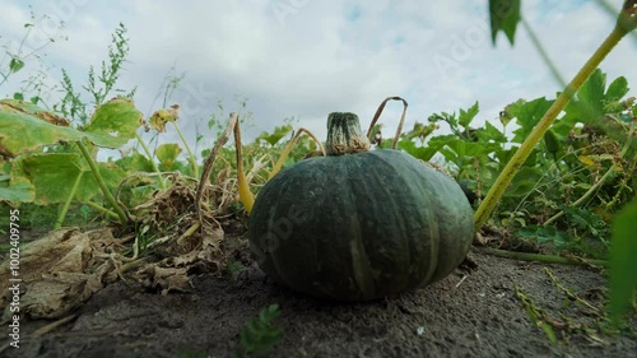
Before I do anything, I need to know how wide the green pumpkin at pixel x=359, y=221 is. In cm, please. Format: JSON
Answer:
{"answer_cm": 19.5}
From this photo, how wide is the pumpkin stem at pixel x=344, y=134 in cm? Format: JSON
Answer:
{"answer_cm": 4.0}
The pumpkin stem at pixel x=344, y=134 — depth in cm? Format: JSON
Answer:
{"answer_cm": 63.0}
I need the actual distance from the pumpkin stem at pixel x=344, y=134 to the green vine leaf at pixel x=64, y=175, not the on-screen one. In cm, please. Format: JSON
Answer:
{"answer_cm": 40.6}
